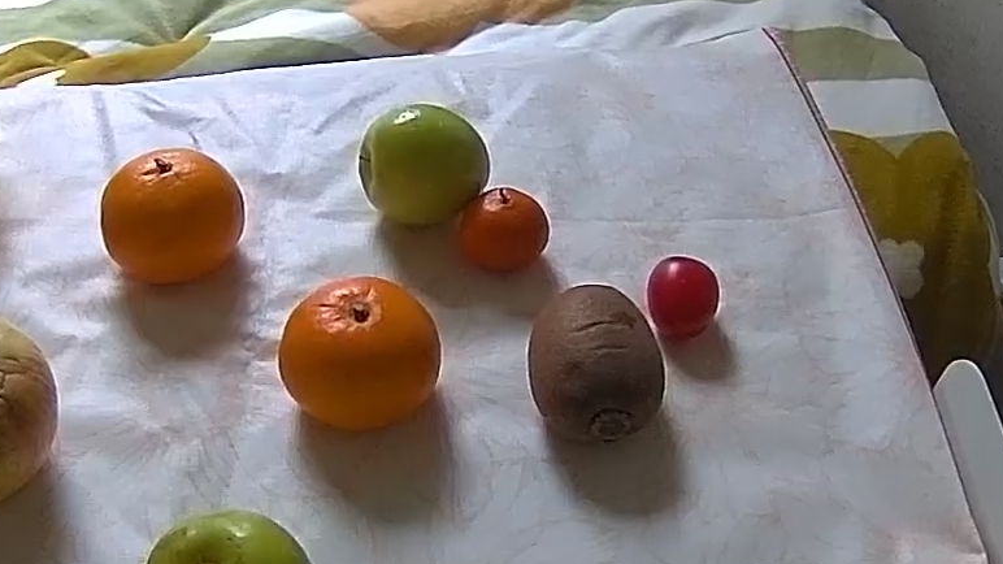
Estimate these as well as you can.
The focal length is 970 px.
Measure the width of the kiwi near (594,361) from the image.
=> 4.8 cm
